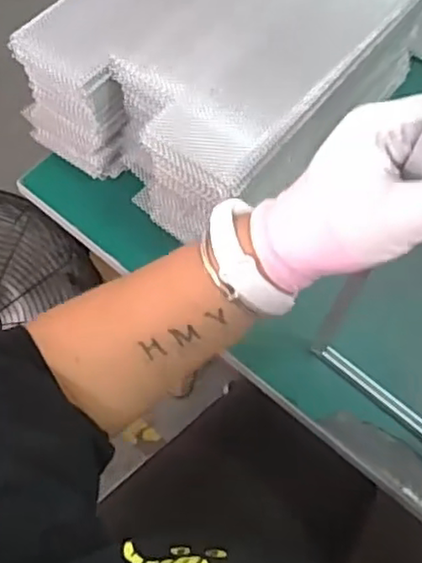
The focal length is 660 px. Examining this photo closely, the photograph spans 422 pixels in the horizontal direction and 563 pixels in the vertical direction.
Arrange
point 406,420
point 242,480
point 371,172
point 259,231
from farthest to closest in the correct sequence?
point 242,480
point 406,420
point 259,231
point 371,172

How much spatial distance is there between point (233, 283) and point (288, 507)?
402 mm

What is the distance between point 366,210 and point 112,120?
1.170ft

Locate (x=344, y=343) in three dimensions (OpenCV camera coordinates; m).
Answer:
(0.125, 0.057, 0.663)

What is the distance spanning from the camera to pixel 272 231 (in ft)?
1.198

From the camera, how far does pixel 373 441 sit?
1.923 feet

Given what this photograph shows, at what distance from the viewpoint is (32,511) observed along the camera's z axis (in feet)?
0.947

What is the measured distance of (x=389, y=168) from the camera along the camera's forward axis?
329mm

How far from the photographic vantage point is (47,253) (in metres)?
1.122

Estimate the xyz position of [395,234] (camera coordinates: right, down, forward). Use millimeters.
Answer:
(89, -25, 335)

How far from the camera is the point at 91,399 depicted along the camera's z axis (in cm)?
39.7

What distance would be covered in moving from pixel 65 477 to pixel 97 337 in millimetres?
87

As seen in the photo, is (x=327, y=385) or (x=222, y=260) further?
(x=327, y=385)

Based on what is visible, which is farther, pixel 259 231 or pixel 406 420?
pixel 406 420

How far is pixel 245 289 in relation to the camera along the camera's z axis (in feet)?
1.226

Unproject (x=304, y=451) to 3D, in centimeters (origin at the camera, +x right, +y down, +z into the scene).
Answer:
(9.7, 18.0, 75.4)

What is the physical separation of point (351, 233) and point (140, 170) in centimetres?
32.8

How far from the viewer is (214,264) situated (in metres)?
0.375

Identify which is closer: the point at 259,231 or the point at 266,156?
the point at 259,231

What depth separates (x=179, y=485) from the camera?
71.5cm

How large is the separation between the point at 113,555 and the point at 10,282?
0.850 meters

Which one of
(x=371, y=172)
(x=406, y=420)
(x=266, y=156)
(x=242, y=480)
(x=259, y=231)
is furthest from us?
(x=242, y=480)

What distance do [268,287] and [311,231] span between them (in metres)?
0.042
